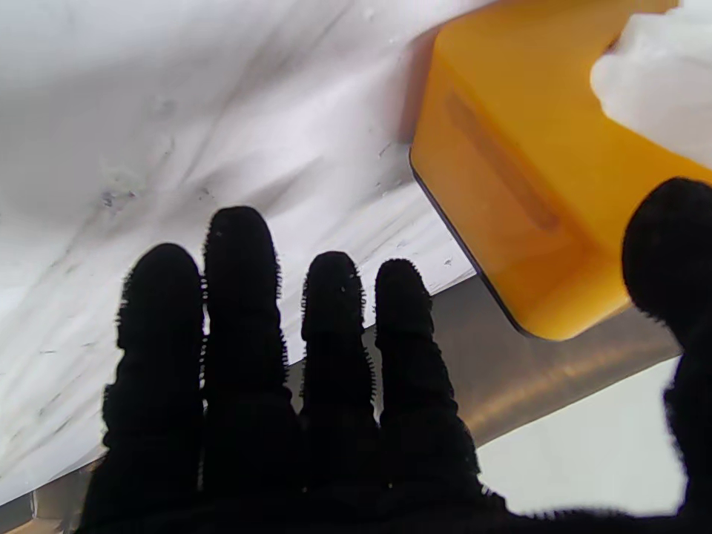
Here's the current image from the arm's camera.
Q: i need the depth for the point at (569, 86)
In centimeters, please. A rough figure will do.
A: Roughly 12 centimeters from the viewpoint.
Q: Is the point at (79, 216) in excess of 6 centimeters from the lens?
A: Yes.
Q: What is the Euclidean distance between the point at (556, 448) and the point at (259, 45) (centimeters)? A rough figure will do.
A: I get 50 centimeters.
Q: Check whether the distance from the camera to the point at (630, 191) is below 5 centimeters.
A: No.
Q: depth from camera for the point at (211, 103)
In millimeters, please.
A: Looks like 130 millimeters.
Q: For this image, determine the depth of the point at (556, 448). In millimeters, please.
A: The depth is 458 millimeters.
